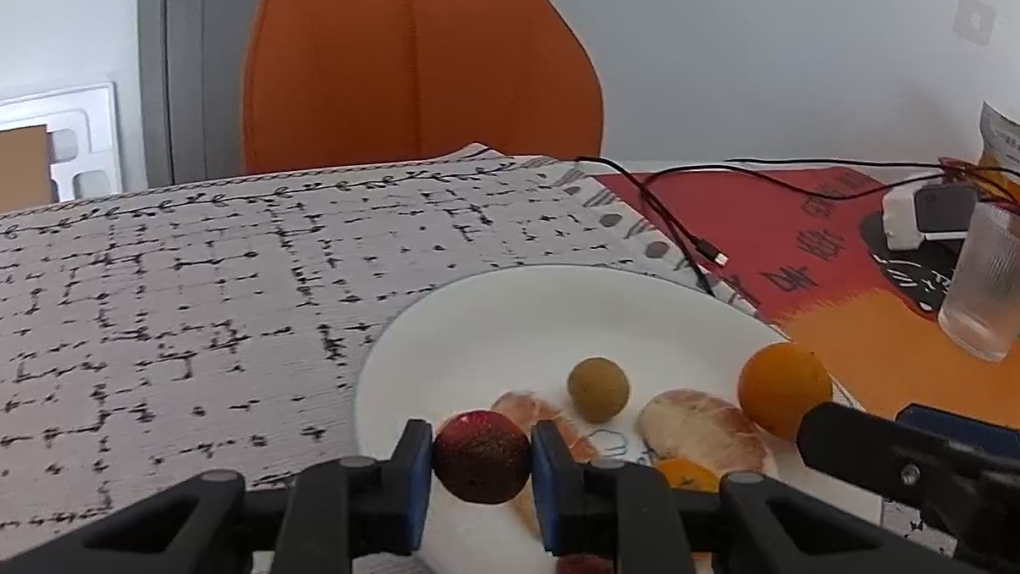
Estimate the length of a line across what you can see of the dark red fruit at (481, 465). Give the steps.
Physical size ≈ 2.1 cm
Edge pixels: (481, 411), (481, 503)
Apparent size = 503 − 411 = 92 px
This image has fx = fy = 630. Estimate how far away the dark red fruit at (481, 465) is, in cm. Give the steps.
Depth = focal length × physical size / apparent size = 630 × 2.1 / 92 = 14.4 cm
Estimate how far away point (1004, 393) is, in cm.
33.4
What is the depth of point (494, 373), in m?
0.270
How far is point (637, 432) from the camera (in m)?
0.262
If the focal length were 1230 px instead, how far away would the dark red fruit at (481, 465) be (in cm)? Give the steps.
Depth = focal length × physical size / apparent size = 1230 × 2.1 / 92 = 28.1 cm
